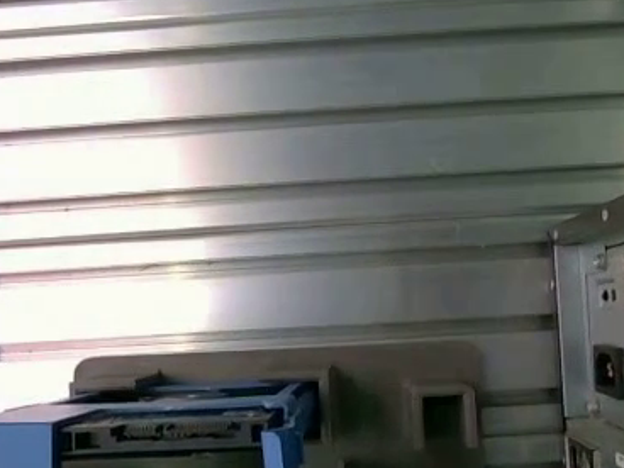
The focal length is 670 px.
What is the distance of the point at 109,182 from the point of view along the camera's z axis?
38.0 cm

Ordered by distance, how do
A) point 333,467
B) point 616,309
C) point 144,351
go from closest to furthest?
1. point 616,309
2. point 333,467
3. point 144,351

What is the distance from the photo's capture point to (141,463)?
0.207 meters

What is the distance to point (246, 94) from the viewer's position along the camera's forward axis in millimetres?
380

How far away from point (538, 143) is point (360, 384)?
0.163 meters

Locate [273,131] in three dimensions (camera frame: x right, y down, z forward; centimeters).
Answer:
(-2.1, -5.6, 37.6)

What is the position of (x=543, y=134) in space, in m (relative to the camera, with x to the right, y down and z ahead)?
(0.126, -0.054, 0.366)

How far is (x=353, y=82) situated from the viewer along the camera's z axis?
0.376 meters

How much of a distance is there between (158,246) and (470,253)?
170 mm

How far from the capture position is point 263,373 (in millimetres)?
354

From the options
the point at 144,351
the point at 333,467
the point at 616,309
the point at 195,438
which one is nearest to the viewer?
the point at 195,438

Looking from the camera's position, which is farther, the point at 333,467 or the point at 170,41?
the point at 170,41

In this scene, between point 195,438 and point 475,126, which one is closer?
point 195,438

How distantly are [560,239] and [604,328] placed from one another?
0.050 metres

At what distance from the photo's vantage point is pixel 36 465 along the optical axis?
0.673 feet

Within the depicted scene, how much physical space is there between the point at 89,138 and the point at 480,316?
0.778ft

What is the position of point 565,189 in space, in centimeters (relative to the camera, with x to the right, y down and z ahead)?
(13.8, -2.4, 36.1)

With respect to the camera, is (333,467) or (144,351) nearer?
(333,467)

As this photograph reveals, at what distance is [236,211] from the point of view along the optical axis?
37.3cm

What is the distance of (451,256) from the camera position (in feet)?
1.184

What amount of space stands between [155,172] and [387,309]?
0.487 ft

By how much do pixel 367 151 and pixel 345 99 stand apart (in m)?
0.032

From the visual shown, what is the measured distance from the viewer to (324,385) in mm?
315
